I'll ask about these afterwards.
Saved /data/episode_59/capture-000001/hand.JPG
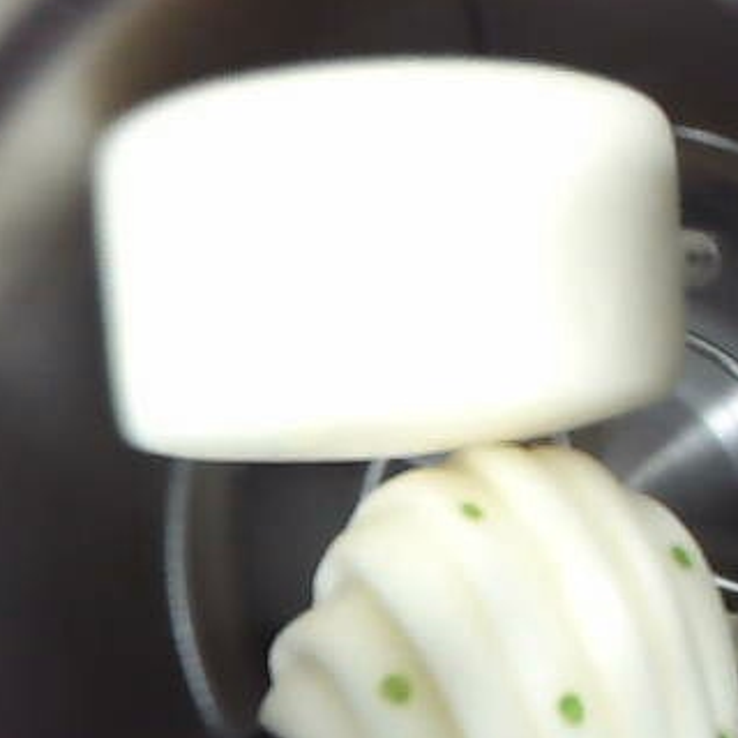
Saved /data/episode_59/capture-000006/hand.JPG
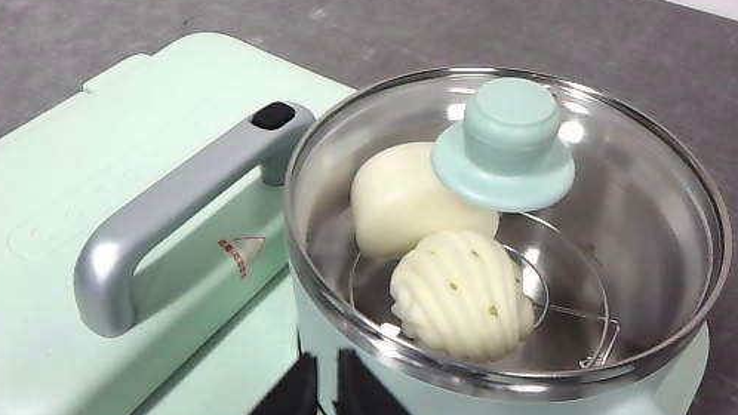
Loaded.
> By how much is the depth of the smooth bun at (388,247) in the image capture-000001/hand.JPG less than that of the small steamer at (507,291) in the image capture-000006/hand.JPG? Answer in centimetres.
15.4 centimetres.
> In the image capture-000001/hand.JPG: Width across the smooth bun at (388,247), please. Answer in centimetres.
3.6 centimetres.
